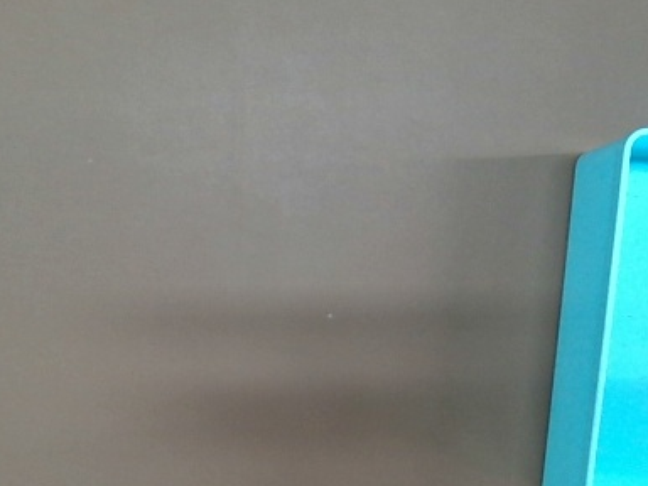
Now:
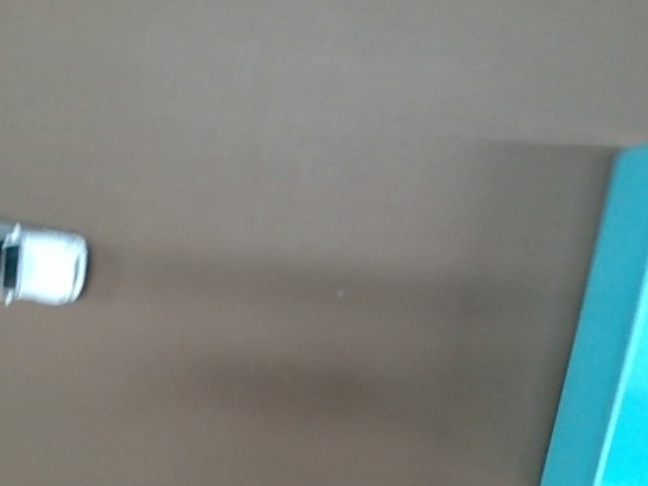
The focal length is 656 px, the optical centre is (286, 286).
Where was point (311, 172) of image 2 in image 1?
[289, 206]
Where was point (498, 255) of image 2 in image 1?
[475, 266]
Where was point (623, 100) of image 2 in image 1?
[575, 109]
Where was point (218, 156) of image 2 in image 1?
[200, 198]
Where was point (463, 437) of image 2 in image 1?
[462, 445]
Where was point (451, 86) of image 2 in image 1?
[412, 112]
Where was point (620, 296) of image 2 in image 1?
[591, 293]
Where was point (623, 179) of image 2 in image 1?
[583, 183]
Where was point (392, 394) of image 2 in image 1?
[388, 409]
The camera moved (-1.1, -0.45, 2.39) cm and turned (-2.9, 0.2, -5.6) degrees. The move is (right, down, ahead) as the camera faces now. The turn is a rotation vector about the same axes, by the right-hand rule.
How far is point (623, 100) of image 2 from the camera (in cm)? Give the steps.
In image 1: (575, 109)
Lens distortion: small
Without the rotation = (575, 109) rotated by (2.9, -0.2, 5.6) degrees = (594, 103)
Shift in x = 594 - 623 = -29 px
Pixels from centre = 594 - 286 = 308 px
Depth = (focal length × move right - pixels from centre × move ahead) / shift = (656 × (-1.1) - 308 × 2.39) / (-29) = (-721.6 - 736.12) / (-29) = -1457.72 / (-29) = 50.3 cm
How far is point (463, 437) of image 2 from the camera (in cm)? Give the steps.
In image 1: (462, 445)
Lens distortion: small
Without the rotation = (462, 445) rotated by (2.9, -0.2, 5.6) degrees = (443, 426)
Shift in x = 443 - 463 = -20 px
Pixels from centre = 443 - 286 = 157 px
Depth = (focal length × move right - pixels from centre × move ahead) / shift = (656 × (-1.1) - 157 × 2.39) / (-20) = (-721.6 - 375.23) / (-20) = -1096.83 / (-20) = 54.8 cm
